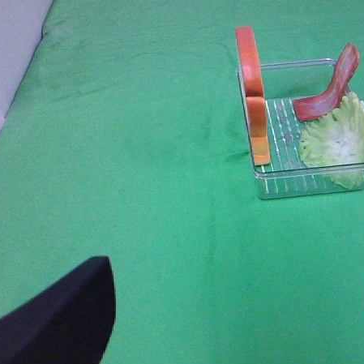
[INFO] the bacon strip near (x=331, y=85) horizontal offset from tool tip: Right by 125 mm
[INFO] fingertips → the lettuce leaf near (x=337, y=139): 393 mm
[INFO] distance, fingertips to the bread slice near (x=251, y=82): 301 mm
[INFO] the bacon strip near (x=331, y=85) depth: 524 mm
